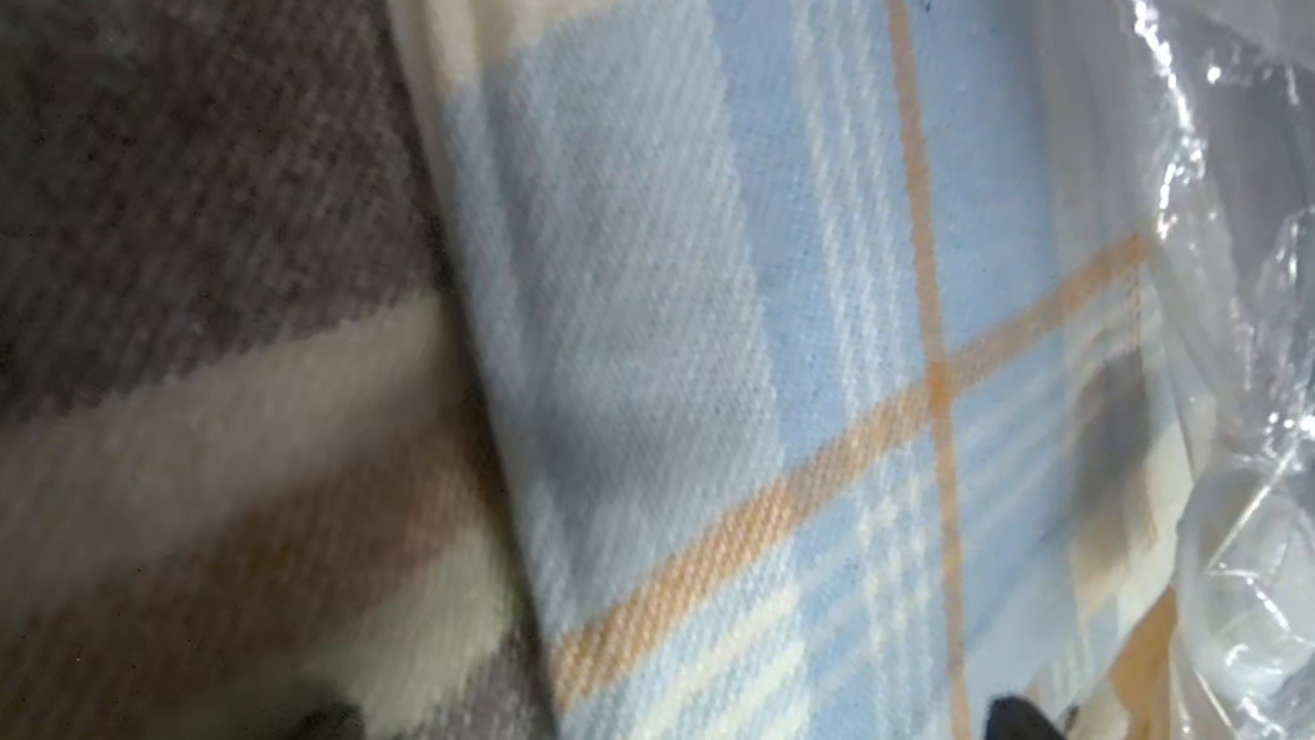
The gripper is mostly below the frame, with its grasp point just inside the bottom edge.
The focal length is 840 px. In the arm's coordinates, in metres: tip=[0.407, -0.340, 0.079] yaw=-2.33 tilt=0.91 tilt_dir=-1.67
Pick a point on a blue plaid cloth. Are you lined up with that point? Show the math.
Blue plaid cloth: pixel (797, 244)
Spot straight below the gripper: (538, 674)
Error right in the picture ≈ 0.037 m
Error up in the picture ≈ 0.053 m
Picture right, in the arm's axes = (cos(yaw), sin(yaw)) = (cos(-2.33), sin(-2.33)) = (-0.688, -0.725)
Picture up, in the arm's axes = (-sin(yaw), cos(yaw)) = (0.725, -0.688)
Move = error right · picture right + error up · picture up = 0.037 · (-0.688, -0.725) + 0.053 · (0.725, -0.688) = (0.013, -0.063) m
Target = tip + move = (0.407, -0.340) + (0.013, -0.063) = (0.420, -0.403) m
Length of the move = √(0.013² + (-0.063)²) = 0.064 m
Lined up (within 0.02 m)? 0.064 ≥ 0.02, so no
